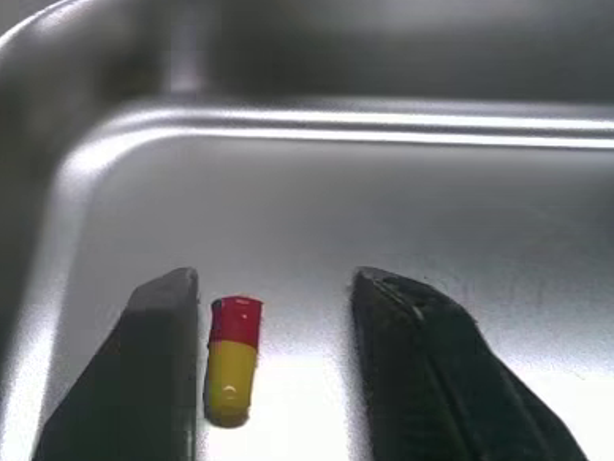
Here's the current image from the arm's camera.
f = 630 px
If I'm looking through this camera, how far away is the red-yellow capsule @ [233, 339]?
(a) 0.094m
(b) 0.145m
a
